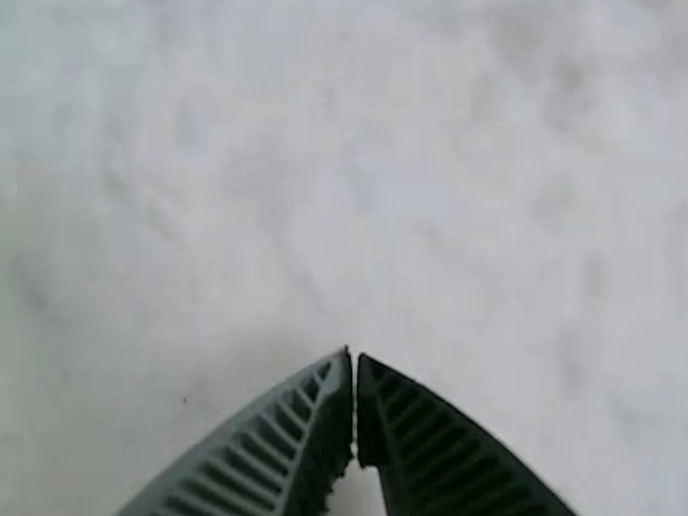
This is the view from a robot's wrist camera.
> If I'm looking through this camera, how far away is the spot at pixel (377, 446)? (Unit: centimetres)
10.7cm
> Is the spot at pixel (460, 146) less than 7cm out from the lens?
No
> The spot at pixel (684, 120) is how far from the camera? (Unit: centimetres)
12.0cm
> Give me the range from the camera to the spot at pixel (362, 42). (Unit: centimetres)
13.3cm
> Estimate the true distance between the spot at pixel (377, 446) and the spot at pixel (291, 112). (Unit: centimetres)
6.5cm
